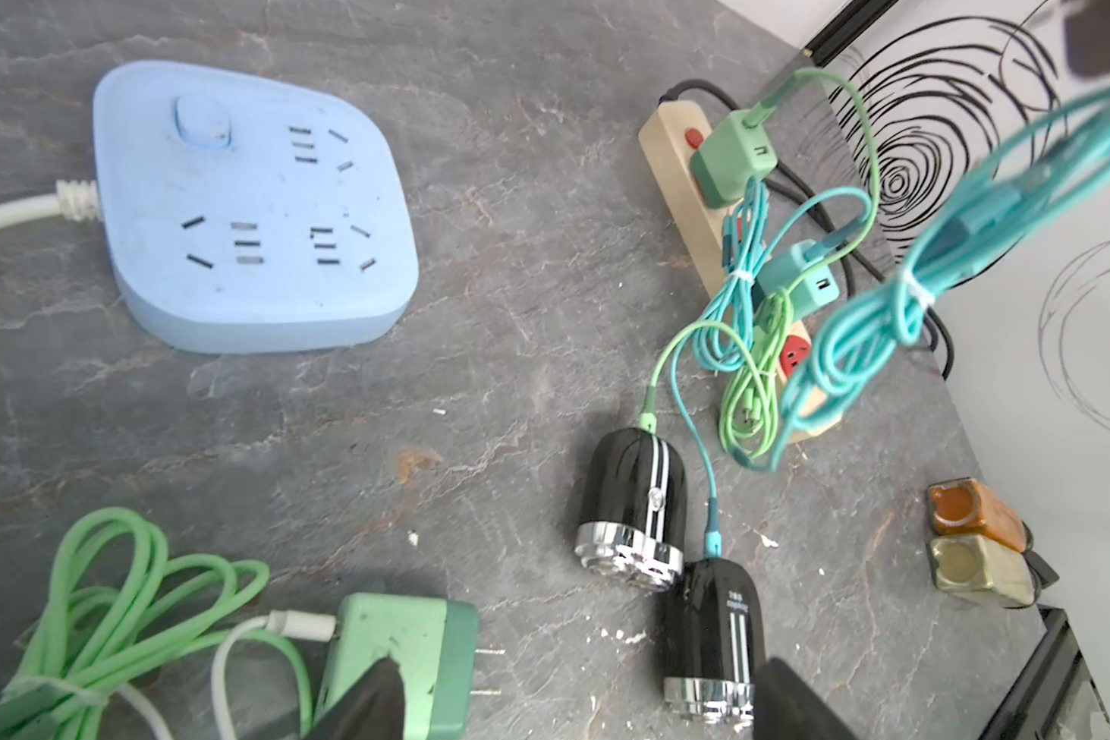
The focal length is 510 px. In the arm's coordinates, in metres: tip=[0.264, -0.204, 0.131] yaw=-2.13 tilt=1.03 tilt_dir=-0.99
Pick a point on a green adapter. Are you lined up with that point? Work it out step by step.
Green adapter: at (422, 632)
Spot straight below the gripper: (386, 654)
Gap right in the picture: about 0.003 m
Gap up in the picture: about 0.007 m
Picture right, in the arm's axes = (cos(yaw), sin(yaw)) = (cos(-2.13), sin(-2.13)) = (-0.531, -0.848)
Picture up, in the arm's axes = (-sin(yaw), cos(yaw)) = (0.848, -0.531)
Move = gap right * picture right + gap up * picture up = 0.003 * (-0.531, -0.848) + 0.007 * (0.848, -0.531) = (0.004, -0.006) m
New position = tip + move = (0.264, -0.204) + (0.004, -0.006) = (0.268, -0.210) m
Distance to move = sqrt(0.004^2 + (-0.006)^2) = 0.007 m
Lined up (within 0.02 m)? 0.007 < 0.02, so yes
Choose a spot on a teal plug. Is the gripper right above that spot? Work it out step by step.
Teal plug: at (781, 272)
Spot straight below the gripper: (386, 654)
Gap right in the picture: about 0.194 m
Gap up in the picture: about 0.199 m
Picture right, in the arm's axes = (cos(yaw), sin(yaw)) = (cos(-2.13), sin(-2.13)) = (-0.531, -0.848)
Picture up, in the arm's axes = (-sin(yaw), cos(yaw)) = (0.848, -0.531)
Move = gap right * picture right + gap up * picture up = 0.194 * (-0.531, -0.848) + 0.199 * (0.848, -0.531) = (0.066, -0.270) m
New position = tip + move = (0.264, -0.204) + (0.066, -0.270) = (0.330, -0.474) m
Distance to move = sqrt(0.066^2 + (-0.270)^2) = 0.278 m
Lined up (within 0.02 m)? 0.278 >= 0.02, so no
